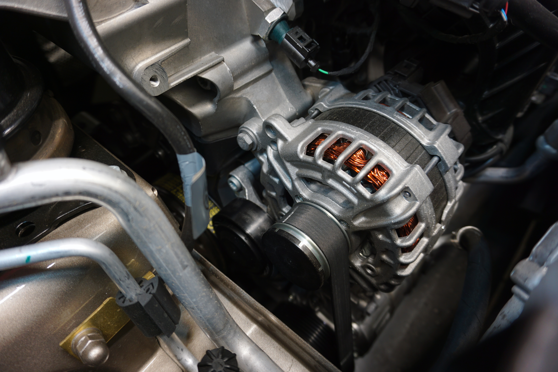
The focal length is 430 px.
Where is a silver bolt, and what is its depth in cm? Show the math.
Position in the image: (90, 347)
Opposite edges: (80, 332), (102, 363)
Size in pixels = √((102 − 80)² + (363 − 332)²) = 38 px
True size ≈ 2.5 cm
Distance = focal length × true size ÷ size in pixels = 430 × 2.5 ÷ 38 = 28.3 cm
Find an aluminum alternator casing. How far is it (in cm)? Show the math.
Position in the image: (348, 188)
Opposite edges: (254, 118), (445, 225)
Size in pixels = √((445 − 254)² + (225 − 118)²) = 219 px
True size ≈ 16.7 cm
Distance = focal length × true size ÷ size in pixels = 430 × 16.7 ÷ 219 = 32.8 cm
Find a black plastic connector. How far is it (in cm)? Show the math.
Position in the image: (152, 308)
Opposite edges: (119, 290), (173, 331)
Size in pixels = √((173 − 119)² + (331 − 290)²) = 68 px
True size ≈ 4.3 cm
Distance = focal length × true size ÷ size in pixels = 430 × 4.3 ÷ 68 = 27.2 cm
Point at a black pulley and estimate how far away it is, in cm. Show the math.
Position in the image: (243, 233)
Opposite edges: (234, 199), (255, 273)
Size in pixels = √((255 − 234)² + (273 − 199)²) = 77 px
True size ≈ 6.6 cm
Distance = focal length × true size ÷ size in pixels = 430 × 6.6 ÷ 77 = 36.9 cm
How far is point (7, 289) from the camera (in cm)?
25.3
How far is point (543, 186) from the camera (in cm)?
52.5
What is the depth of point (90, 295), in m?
0.277
